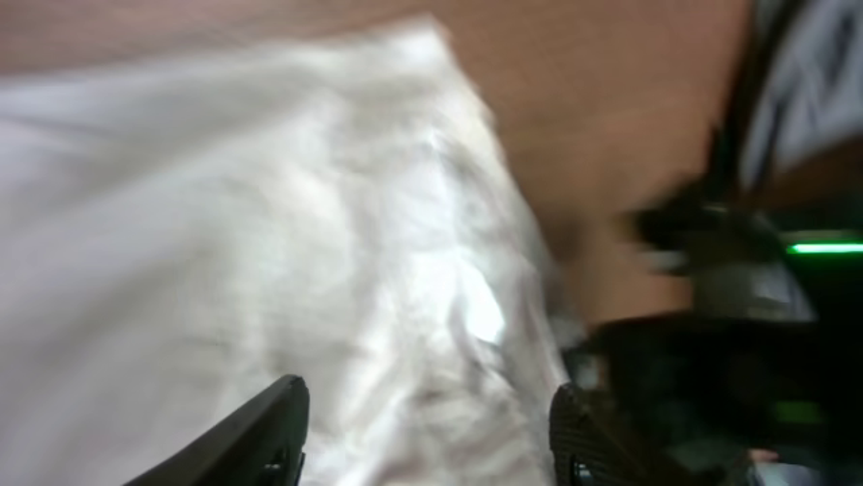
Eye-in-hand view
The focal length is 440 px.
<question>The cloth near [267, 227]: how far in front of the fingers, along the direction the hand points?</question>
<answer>13.2 cm.</answer>
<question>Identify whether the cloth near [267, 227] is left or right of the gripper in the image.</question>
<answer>Left.</answer>
